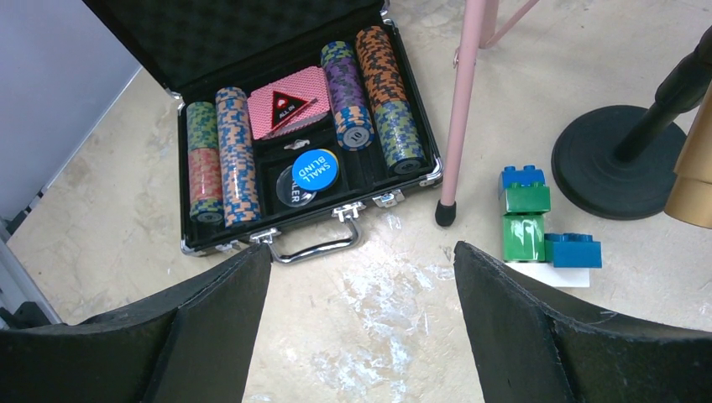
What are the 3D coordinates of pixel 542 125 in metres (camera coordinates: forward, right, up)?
(0.366, 0.182, 0.082)

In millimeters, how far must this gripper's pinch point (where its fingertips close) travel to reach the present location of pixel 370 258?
231

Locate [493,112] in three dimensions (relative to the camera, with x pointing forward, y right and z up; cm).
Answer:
(38.5, 13.8, 10.0)

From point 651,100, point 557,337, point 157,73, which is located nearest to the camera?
point 557,337

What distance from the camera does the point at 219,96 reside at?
44.0 centimetres

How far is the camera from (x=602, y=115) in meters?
0.336

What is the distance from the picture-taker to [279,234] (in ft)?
1.359

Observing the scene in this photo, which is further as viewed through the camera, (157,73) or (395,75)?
(157,73)

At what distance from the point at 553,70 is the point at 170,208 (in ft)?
1.589

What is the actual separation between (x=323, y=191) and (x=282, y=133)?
3.60 inches

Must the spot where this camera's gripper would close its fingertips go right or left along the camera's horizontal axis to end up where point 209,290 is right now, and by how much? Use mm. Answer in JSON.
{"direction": "left", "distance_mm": 37}

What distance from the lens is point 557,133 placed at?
359 mm

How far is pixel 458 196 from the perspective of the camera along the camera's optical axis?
37.0 centimetres

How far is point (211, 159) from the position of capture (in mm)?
426

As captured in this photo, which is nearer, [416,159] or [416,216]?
[416,159]

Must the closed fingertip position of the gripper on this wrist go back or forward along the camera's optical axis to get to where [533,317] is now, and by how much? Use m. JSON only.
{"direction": "back", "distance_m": 0.069}

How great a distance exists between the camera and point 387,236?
0.380 m

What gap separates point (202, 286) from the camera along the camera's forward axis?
0.310 ft

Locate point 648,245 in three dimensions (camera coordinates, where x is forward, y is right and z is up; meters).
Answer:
(0.309, 0.246, -0.033)

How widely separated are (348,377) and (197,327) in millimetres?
299

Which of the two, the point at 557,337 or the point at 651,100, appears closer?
the point at 557,337

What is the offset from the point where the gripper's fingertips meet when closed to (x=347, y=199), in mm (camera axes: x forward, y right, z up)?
(216, -14, 33)

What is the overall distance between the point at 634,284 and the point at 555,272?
75 mm

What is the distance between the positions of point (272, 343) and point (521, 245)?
0.265 m

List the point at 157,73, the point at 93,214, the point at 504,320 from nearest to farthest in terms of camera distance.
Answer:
the point at 504,320 < the point at 157,73 < the point at 93,214

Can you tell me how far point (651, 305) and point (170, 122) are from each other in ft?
1.956

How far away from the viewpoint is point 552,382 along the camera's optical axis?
71mm
